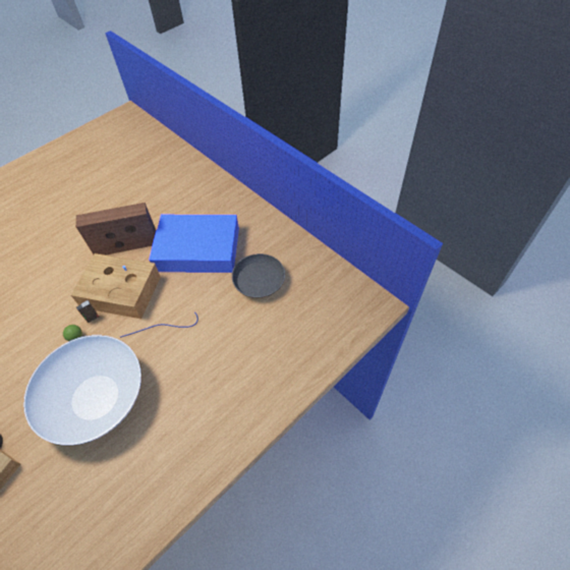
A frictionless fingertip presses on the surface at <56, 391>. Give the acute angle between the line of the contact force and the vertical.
Approximately 34°.
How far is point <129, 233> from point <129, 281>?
Approximately 5 in.
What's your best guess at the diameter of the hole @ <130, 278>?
Approximately 1 in.
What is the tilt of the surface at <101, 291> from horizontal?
Approximately 0°.
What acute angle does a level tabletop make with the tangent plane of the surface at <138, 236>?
Approximately 89°.
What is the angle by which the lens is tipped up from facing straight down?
Approximately 34°.
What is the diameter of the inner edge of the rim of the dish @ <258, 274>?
Approximately 5 in.
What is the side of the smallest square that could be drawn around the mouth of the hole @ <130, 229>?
Approximately 1 in.
